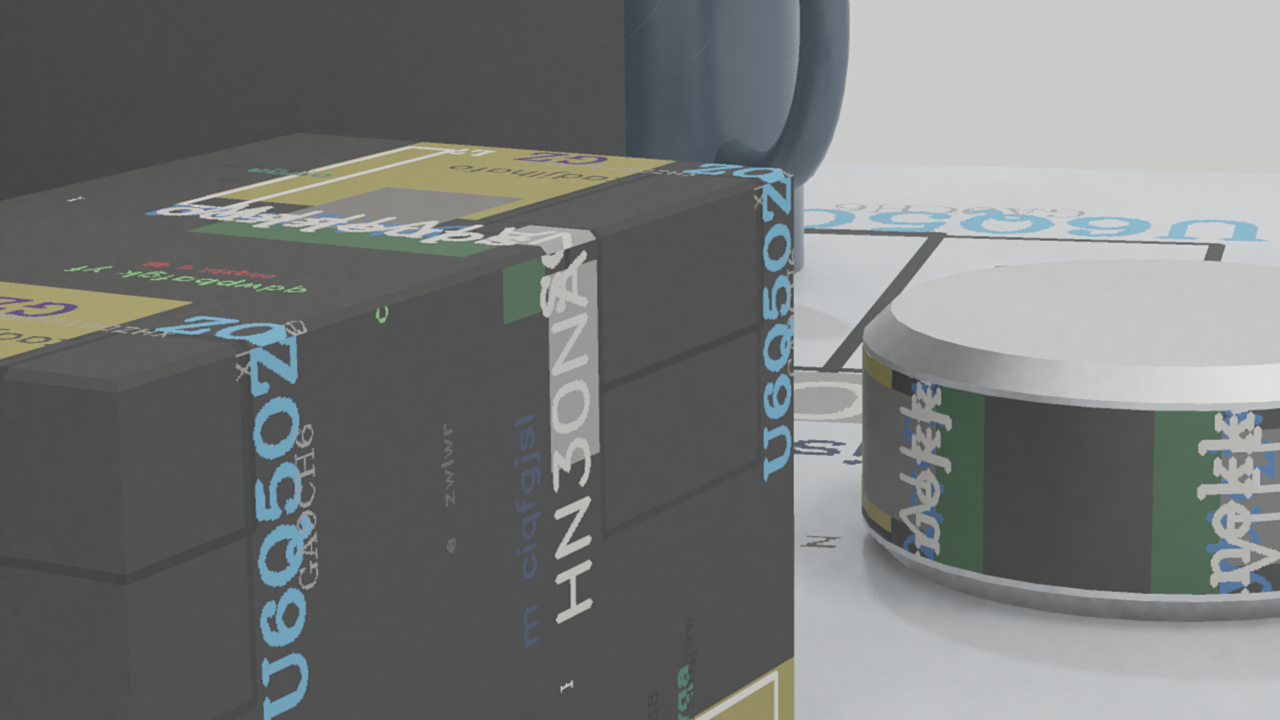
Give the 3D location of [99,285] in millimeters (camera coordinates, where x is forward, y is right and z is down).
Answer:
(295, -50, -7)

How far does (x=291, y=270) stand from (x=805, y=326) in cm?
32.8

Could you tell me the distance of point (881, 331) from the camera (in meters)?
0.457

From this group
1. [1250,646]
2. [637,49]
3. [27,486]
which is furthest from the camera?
[637,49]

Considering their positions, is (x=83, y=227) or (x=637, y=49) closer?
(x=83, y=227)

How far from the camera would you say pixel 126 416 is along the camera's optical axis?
0.256 meters

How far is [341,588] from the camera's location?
0.286 metres

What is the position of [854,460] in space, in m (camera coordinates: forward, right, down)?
(0.519, 0.035, 0.016)

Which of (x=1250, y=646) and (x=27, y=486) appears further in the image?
(x=1250, y=646)

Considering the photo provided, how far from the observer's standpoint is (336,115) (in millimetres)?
505

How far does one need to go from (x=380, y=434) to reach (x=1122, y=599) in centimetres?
16.5

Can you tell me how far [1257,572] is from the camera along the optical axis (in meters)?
0.425

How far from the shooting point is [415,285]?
0.293m

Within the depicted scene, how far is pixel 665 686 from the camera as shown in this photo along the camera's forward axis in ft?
1.122

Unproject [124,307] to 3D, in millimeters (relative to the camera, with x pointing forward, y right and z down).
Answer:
(285, -46, -5)

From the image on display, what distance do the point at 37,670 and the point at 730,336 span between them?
10.5 centimetres

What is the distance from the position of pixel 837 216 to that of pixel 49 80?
33.9 centimetres

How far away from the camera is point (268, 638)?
27.7 cm

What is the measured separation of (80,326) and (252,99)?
20.6 centimetres

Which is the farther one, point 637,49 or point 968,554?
point 637,49

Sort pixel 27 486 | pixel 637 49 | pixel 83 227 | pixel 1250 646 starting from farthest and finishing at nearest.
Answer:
pixel 637 49 > pixel 1250 646 > pixel 83 227 > pixel 27 486

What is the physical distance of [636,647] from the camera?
1.100 feet
